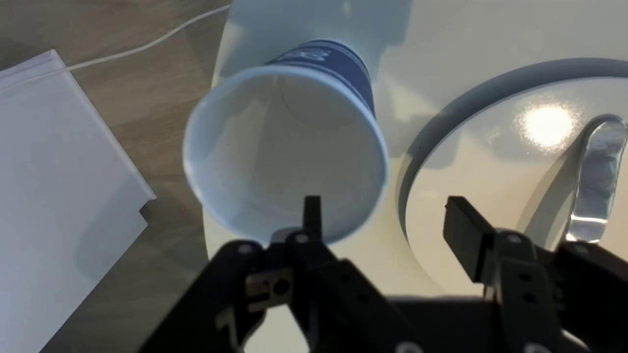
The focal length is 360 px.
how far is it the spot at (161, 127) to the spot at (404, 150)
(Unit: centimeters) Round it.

roughly 110 cm

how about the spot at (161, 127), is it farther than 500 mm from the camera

yes

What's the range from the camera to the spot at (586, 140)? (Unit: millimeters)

roughly 214 mm

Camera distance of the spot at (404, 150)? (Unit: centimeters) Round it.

roughly 26 cm

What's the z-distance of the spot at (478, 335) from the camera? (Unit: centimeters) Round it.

roughly 8 cm

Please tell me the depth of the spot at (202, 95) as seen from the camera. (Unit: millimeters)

roughly 1093 mm

